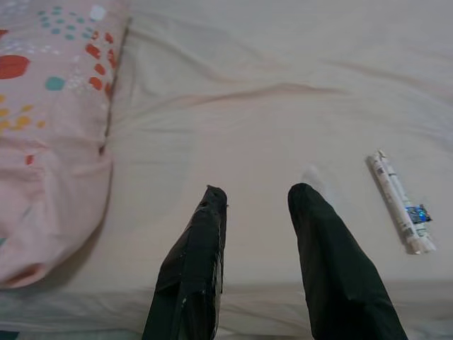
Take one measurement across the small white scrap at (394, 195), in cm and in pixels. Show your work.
Physical span ≈ 11.7 cm
Edge pixels: (372, 155), (426, 252)
Span in the image = sqrt((426 - 372)^2 + (252 - 155)^2) = 111 px
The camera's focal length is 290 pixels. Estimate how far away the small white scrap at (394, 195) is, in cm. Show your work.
Distance from the camera = focal length * physical span / span in the image = 290 * 11.7 / 111 = 30.6 cm
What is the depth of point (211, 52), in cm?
48.7
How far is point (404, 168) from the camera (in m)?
0.34
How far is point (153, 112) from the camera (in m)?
0.43
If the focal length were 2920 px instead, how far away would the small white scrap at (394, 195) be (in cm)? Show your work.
Distance from the camera = focal length * physical span / span in the image = 2920 * 11.7 / 111 = 307.8 cm
